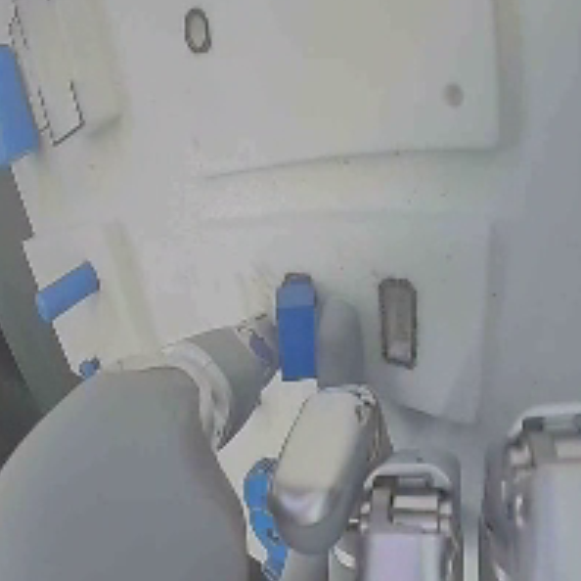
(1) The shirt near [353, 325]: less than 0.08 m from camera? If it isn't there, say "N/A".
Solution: N/A
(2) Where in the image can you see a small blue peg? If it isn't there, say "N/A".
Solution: [297, 330]
